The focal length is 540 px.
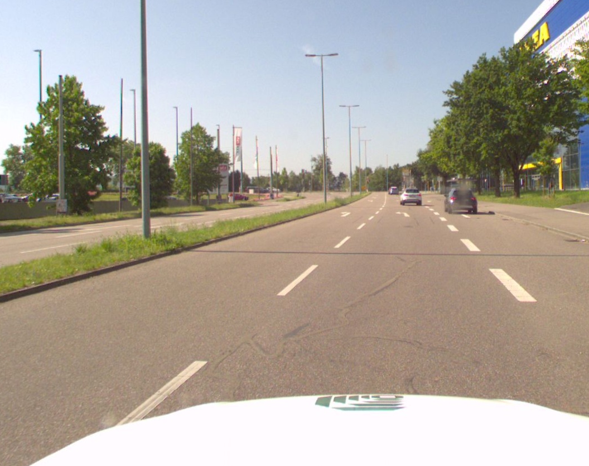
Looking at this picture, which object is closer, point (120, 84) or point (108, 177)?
point (108, 177)

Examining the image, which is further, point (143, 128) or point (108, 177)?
point (108, 177)

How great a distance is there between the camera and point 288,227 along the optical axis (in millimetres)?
21137

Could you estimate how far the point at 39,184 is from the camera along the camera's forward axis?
132ft

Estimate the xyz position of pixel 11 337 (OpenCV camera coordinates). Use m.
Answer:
(-2.88, 1.04, 6.07)

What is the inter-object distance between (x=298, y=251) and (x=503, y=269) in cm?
500

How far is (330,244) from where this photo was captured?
47.7ft

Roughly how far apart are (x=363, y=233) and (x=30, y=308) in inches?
471

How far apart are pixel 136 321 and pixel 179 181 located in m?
62.6

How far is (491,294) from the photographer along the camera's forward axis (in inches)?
299

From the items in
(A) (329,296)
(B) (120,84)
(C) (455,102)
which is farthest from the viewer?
(C) (455,102)

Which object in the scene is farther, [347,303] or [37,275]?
[37,275]

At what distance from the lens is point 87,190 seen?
42901 millimetres

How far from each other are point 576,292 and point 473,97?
143 feet

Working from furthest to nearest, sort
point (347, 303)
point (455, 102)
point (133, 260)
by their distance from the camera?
point (455, 102), point (133, 260), point (347, 303)

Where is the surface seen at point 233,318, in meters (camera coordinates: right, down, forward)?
(-0.68, 0.99, 6.69)

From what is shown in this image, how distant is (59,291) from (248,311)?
10.8 feet

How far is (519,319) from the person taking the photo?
6.23 meters

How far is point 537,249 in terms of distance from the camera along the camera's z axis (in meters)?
12.9

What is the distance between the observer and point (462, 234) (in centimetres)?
1688

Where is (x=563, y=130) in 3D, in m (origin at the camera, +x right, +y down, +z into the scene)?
(26.53, -9.86, 49.93)

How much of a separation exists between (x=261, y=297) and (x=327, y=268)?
2.89 metres

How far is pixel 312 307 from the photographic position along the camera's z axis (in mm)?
7194
